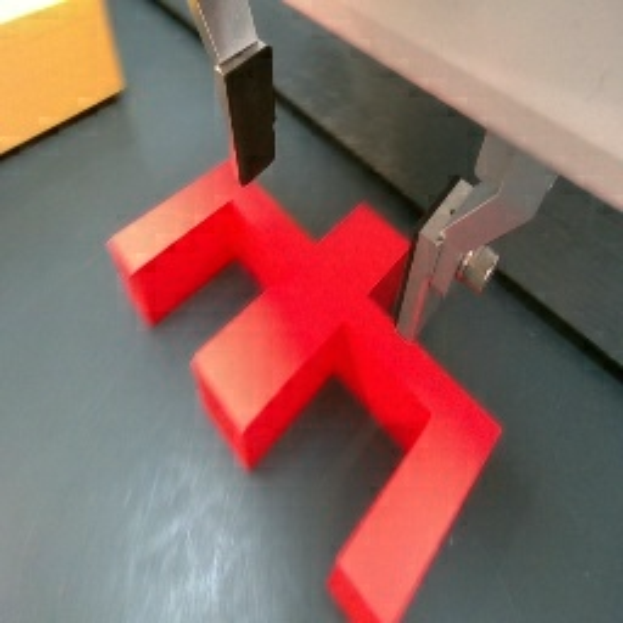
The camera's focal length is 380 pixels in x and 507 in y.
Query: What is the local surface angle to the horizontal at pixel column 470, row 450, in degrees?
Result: approx. 0°
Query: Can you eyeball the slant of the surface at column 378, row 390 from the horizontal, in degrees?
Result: approx. 90°
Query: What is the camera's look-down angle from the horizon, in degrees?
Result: approx. 53°
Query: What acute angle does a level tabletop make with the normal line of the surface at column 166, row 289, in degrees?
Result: approx. 1°
